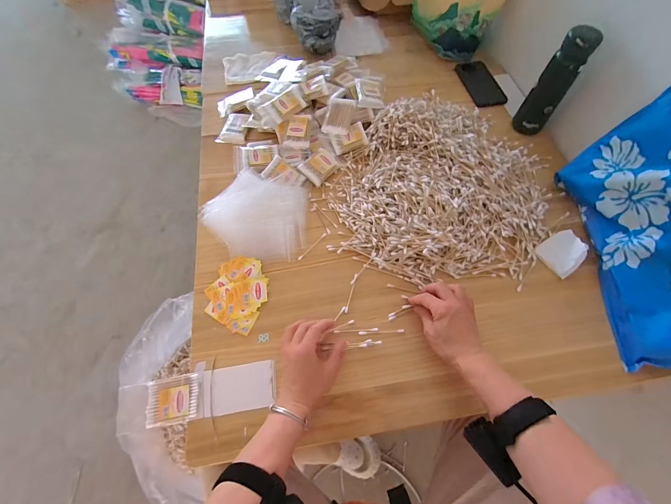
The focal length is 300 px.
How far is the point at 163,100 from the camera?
56.75 inches

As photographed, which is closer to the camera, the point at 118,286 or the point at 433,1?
the point at 433,1

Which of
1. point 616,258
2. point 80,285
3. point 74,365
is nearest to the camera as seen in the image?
point 616,258

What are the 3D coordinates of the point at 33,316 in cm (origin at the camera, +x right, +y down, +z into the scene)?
(-114.4, 24.3, 112.9)

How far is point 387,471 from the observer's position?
0.776 meters

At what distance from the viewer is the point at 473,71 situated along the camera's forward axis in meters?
0.726

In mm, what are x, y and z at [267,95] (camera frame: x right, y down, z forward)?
(-146, -338, 644)

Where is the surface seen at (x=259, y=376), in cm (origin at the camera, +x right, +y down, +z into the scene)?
(-11.2, 18.5, 44.0)

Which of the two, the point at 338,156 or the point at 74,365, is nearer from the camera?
the point at 338,156

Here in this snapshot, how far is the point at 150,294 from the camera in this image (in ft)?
3.388

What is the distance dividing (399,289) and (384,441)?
1.802ft

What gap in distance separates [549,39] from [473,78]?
0.153m

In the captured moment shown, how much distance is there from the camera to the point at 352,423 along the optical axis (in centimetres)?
41.0

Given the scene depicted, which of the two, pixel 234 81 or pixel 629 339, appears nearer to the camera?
pixel 629 339

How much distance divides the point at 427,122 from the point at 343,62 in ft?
0.839

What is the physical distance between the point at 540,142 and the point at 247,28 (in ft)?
3.471

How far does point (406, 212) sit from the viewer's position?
524mm

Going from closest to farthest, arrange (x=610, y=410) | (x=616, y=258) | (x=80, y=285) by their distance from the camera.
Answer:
(x=616, y=258) → (x=610, y=410) → (x=80, y=285)

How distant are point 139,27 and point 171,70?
0.278 metres

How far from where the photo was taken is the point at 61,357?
100.7 cm

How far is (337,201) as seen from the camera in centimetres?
57.0

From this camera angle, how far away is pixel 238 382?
0.439 m

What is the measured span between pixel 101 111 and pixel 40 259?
2.570ft
